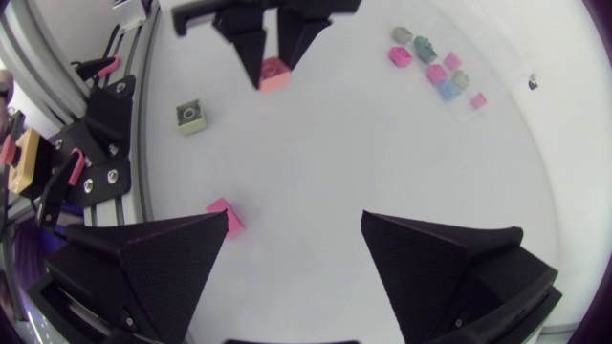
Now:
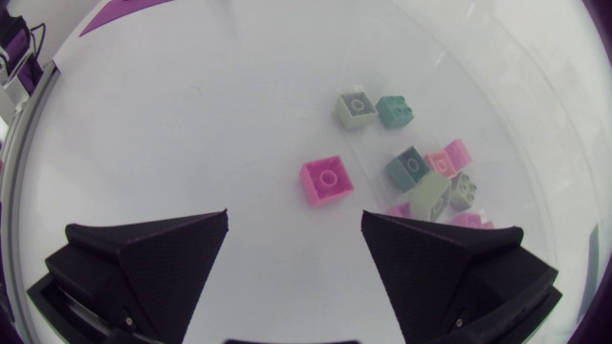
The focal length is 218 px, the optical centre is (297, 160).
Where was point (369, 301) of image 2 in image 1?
[433, 107]
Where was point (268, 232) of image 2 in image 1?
[383, 72]
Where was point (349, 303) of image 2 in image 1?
[425, 105]
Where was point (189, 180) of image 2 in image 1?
[340, 51]
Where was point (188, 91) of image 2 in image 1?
hidden
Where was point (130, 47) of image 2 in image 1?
out of view
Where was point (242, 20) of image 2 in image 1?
out of view
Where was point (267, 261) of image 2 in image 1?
[387, 82]
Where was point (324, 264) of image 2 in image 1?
[409, 87]
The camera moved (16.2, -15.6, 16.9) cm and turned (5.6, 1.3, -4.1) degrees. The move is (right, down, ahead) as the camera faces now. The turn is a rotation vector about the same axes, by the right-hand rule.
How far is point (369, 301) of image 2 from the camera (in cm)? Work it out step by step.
Same point in image 1: (433, 107)
Lens distortion: too large to triangulate
Depth ~ 14.2 cm
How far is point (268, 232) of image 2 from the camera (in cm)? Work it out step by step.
Same point in image 1: (383, 72)
Lens distortion: too large to triangulate
Depth ~ 15.8 cm
